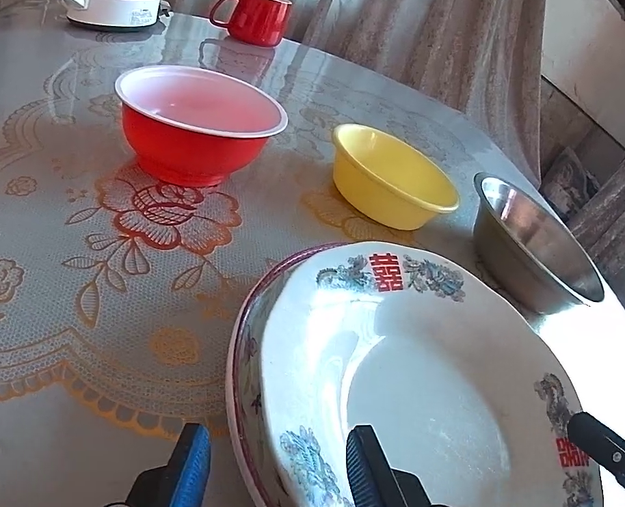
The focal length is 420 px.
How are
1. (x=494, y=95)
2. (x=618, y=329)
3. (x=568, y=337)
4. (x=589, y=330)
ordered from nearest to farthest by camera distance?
(x=568, y=337) < (x=589, y=330) < (x=618, y=329) < (x=494, y=95)

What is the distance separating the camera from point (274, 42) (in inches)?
24.91

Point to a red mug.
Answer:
(256, 15)

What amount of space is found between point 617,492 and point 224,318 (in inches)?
12.79

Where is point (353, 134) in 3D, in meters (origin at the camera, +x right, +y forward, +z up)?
(0.036, 0.345, 0.101)

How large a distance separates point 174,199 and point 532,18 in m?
2.000

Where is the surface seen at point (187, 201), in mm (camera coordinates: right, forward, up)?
(-76, 251, 33)

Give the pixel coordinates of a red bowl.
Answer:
(201,124)

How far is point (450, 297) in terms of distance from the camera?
23.5 centimetres

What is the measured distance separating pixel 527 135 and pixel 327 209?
1980mm

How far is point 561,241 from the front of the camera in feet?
1.273

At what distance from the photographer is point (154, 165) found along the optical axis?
0.247 metres

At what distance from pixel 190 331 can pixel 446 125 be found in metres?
0.684

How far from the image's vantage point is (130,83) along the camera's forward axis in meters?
0.244

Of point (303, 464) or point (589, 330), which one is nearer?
point (303, 464)

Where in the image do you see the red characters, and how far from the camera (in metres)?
[387,273], 0.220 metres

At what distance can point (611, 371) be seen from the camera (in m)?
0.356

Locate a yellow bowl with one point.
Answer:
[393, 174]

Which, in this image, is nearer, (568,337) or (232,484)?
(232,484)

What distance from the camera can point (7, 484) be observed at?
9.8cm

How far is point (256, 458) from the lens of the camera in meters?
0.113
